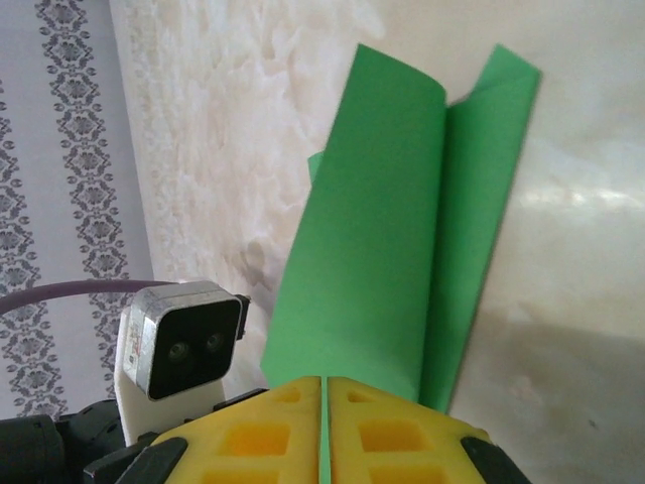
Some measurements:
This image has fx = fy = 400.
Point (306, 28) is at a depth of 13.7 centimeters.
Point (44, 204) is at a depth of 65.0 centimeters.
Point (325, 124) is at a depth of 13.7 centimeters.
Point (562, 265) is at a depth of 7.4 centimeters.
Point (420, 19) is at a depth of 9.3 centimeters.
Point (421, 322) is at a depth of 9.8 centimeters.
